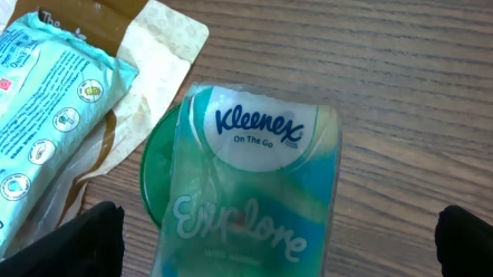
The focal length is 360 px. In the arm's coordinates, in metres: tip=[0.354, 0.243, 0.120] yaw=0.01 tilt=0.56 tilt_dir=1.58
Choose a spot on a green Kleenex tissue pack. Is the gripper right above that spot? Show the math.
Green Kleenex tissue pack: pixel (242, 185)
Going straight down, the gripper lands at: (288, 211)
Error right in the image ≈ -0.014 m
Error up in the image ≈ 0.007 m
Image right, in the arm's axes = (cos(yaw), sin(yaw)) = (cos(0.01), sin(0.01)) = (1.000, 0.010)
Image up, in the arm's axes = (-sin(yaw), cos(yaw)) = (-0.010, 1.000)
Move = error right * image right + error up * image up = -0.014 * (1.000, 0.010) + 0.007 * (-0.010, 1.000) = (-0.014, 0.007) m
New position = tip + move = (0.354, 0.243) + (-0.014, 0.007) = (0.340, 0.250) m
Distance to move = sqrt((-0.014)^2 + 0.007^2) = 0.016 m
Lined up (within 0.02 m)? 0.016 < 0.02, so yes
